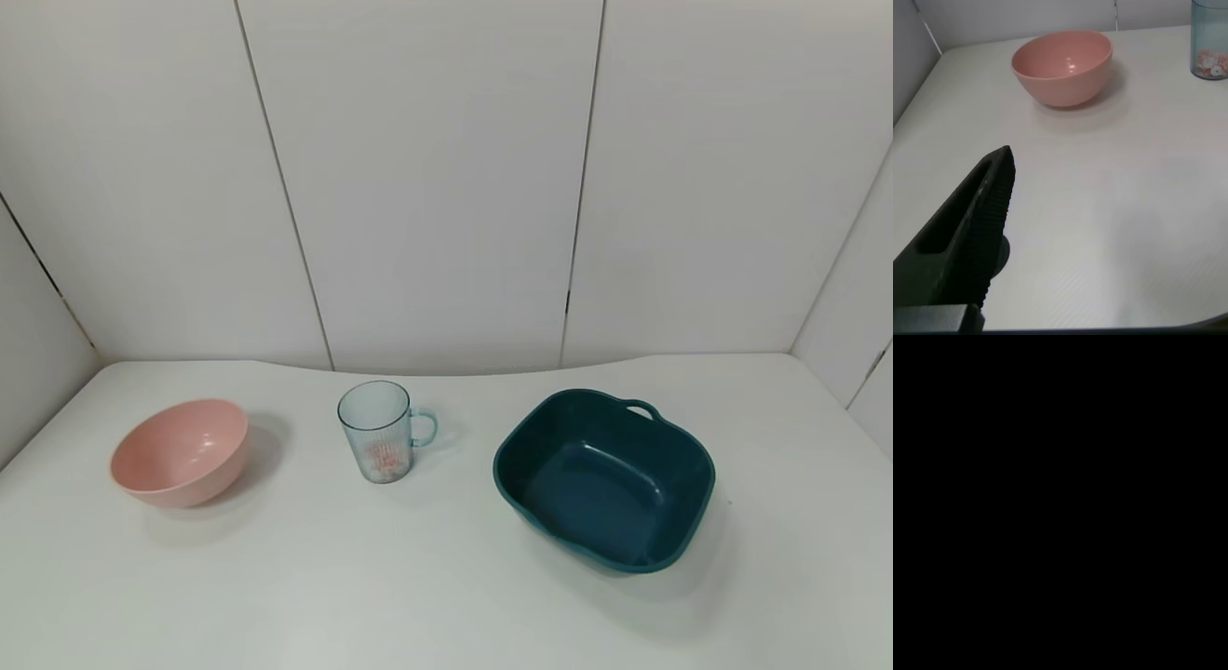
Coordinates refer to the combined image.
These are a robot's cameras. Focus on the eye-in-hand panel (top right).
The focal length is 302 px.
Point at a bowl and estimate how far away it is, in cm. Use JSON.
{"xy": [1063, 67], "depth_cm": 50.1}
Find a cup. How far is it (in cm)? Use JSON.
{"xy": [1220, 37], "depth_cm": 41.1}
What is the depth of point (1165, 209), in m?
0.31
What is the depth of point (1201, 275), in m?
0.26
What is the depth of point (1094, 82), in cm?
41.3
